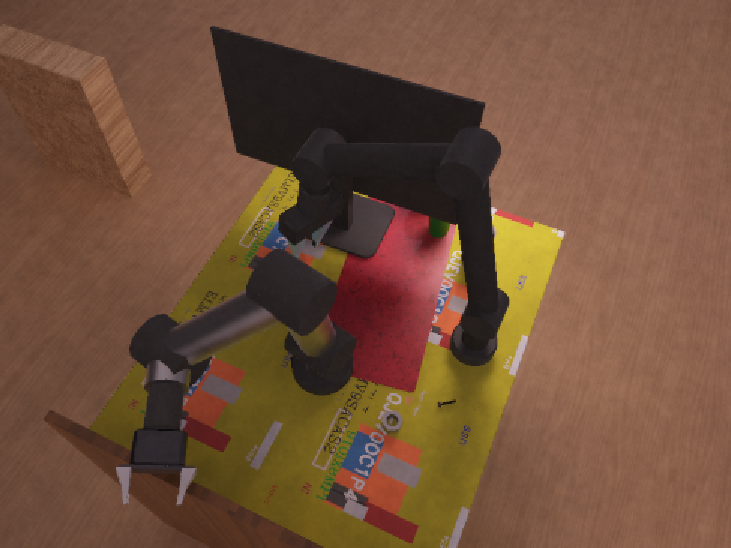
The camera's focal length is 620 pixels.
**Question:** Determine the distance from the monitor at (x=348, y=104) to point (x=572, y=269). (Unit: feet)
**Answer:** 4.7 ft

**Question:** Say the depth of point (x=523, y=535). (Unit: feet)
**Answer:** 6.0 ft

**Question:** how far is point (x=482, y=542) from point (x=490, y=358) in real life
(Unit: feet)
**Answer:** 2.6 ft

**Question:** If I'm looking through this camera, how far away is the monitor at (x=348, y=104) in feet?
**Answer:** 3.9 ft

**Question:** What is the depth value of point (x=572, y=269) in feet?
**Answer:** 7.7 ft

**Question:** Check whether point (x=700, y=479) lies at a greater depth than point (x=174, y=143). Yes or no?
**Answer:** No

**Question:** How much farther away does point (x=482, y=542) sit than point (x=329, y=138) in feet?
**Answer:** 2.4 ft

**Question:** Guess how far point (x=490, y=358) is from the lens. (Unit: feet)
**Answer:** 4.3 ft

